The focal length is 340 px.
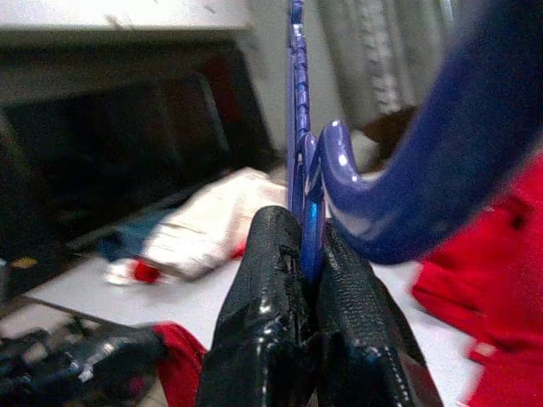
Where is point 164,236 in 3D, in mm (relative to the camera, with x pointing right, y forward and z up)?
(-194, 638, -74)

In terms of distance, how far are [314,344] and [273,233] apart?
2.5 centimetres

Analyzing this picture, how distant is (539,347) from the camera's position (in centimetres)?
24.2

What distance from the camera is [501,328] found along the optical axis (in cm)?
27.7

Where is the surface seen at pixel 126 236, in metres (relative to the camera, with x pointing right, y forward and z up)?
(-0.363, 0.882, -0.100)

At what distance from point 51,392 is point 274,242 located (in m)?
0.193

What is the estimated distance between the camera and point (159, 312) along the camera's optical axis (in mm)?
540

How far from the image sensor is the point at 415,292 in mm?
360

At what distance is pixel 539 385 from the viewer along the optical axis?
0.735ft

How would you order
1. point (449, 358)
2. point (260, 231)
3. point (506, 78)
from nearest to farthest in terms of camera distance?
point (506, 78), point (260, 231), point (449, 358)

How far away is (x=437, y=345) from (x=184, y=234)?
46.4 cm

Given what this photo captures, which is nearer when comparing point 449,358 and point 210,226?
point 449,358

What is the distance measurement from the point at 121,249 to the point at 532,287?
86.0 cm

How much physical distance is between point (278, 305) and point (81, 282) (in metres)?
0.928

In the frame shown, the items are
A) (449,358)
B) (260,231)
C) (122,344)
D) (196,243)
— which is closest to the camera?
(260,231)

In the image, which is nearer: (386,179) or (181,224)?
(386,179)

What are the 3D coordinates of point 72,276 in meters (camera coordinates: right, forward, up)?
(-0.526, 0.922, -0.214)

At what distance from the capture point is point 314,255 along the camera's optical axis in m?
0.072

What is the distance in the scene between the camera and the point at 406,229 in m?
0.053

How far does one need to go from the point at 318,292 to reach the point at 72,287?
928mm

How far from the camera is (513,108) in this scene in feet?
0.152

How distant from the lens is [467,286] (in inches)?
12.88
